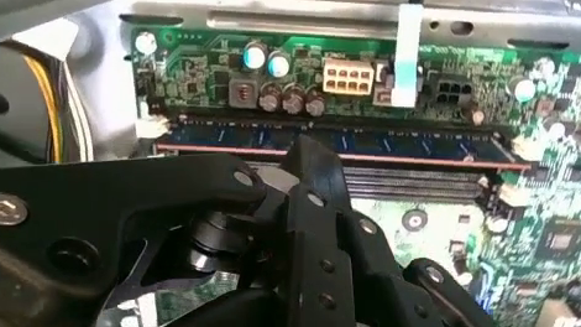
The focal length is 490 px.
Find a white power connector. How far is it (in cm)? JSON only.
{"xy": [345, 74], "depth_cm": 18.5}
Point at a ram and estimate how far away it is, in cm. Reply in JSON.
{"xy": [419, 144], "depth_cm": 18.5}
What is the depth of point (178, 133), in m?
0.18
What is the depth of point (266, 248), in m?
0.11
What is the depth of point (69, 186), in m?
0.08
